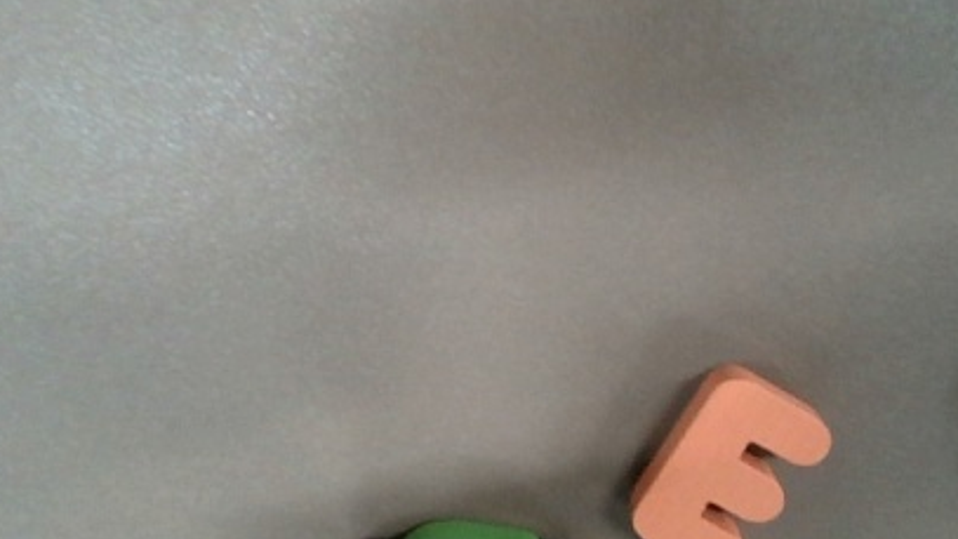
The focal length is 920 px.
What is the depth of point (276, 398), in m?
0.153
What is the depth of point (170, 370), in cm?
15.2
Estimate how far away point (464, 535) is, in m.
0.152
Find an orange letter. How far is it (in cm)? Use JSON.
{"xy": [707, 478], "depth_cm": 14.4}
